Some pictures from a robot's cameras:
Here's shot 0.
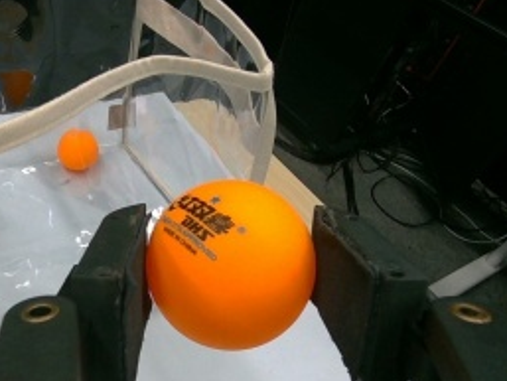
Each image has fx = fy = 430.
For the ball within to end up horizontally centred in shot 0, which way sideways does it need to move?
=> Right.
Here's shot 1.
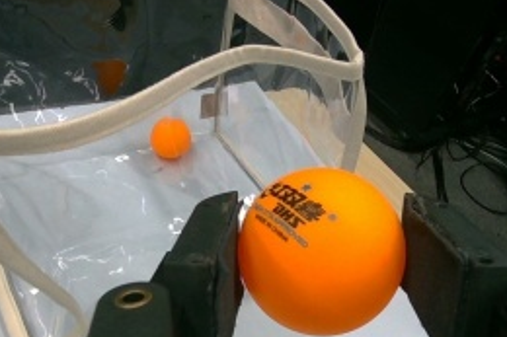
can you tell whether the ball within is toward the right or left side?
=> Left.
